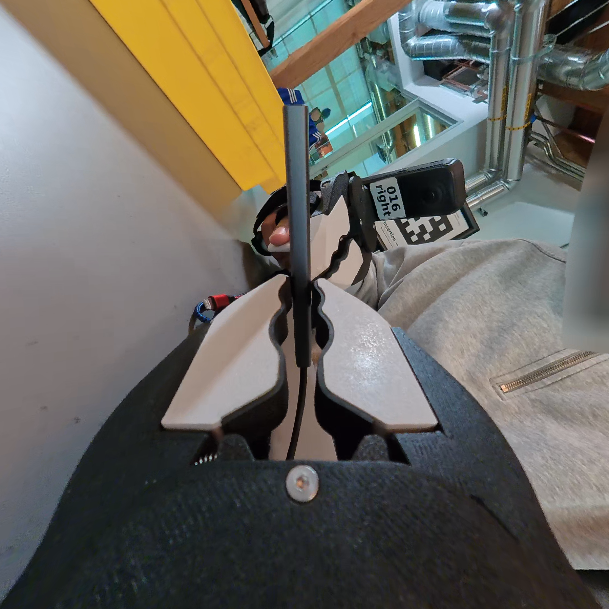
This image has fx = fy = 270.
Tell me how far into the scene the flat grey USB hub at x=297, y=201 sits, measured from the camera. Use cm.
10.8 cm
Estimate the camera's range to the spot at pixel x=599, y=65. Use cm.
169.3 cm
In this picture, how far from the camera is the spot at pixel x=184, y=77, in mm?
267 mm
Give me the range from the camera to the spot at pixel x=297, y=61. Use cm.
221.3 cm
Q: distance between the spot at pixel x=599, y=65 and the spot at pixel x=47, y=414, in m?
2.988 m
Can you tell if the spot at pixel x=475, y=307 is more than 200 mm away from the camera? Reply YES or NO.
YES
